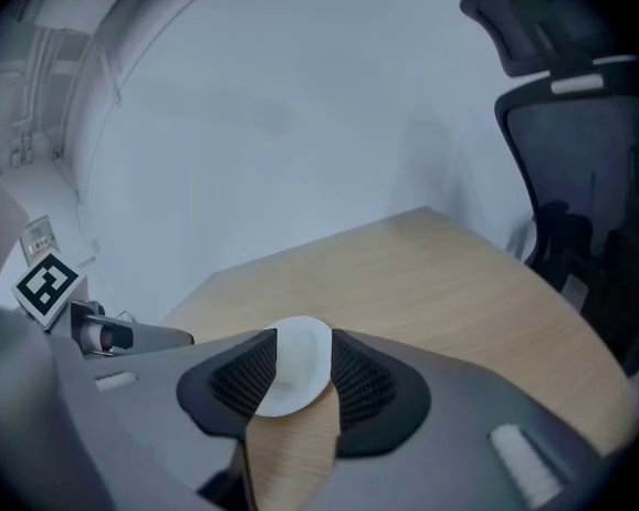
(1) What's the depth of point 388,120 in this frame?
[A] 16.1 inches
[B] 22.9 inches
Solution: [A]
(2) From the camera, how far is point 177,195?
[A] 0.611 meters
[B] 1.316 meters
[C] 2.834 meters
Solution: [A]
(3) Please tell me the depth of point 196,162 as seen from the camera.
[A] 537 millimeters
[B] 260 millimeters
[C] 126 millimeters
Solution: [A]
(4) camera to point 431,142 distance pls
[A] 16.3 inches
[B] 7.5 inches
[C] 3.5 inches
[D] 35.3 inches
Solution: [A]
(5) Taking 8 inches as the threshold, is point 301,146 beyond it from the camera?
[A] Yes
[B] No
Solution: [A]
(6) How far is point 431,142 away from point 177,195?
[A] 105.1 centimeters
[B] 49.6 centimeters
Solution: [A]
